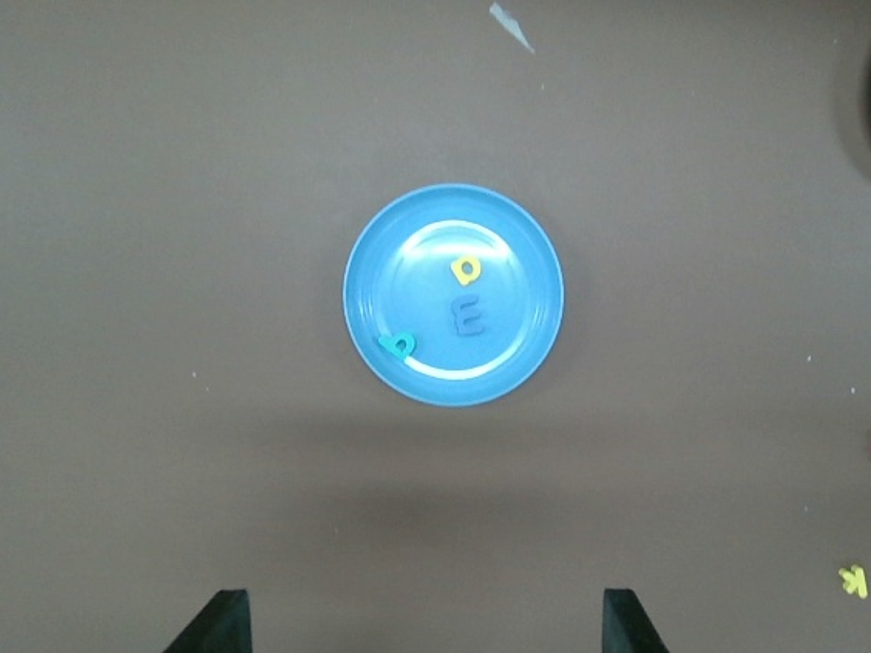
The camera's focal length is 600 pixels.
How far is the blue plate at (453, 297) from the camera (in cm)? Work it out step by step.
Real size ≈ 19.8 cm
Edges: (375, 217), (531, 373)
Size in pixels = √((531 − 375)² + (373 − 217)²) = 221 px
Distance = focal length × real size ÷ size in pixels = 600 × 19.8 ÷ 221 = 53.8 cm
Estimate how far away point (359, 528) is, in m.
0.59
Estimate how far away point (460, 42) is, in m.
0.53
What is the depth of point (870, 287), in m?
0.57
